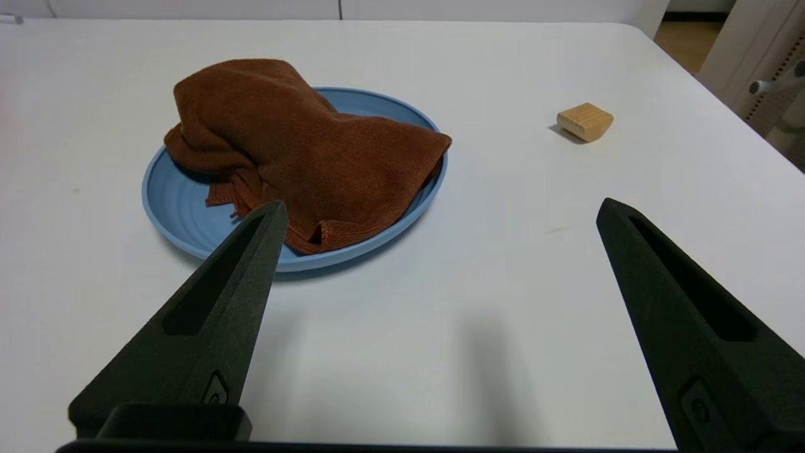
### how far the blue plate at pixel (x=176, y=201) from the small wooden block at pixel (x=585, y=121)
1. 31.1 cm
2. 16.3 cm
1

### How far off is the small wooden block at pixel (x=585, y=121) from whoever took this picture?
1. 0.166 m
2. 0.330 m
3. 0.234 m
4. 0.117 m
2

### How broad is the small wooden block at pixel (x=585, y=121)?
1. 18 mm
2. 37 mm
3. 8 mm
2

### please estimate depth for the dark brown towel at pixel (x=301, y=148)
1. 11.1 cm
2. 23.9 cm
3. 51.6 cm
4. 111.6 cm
2

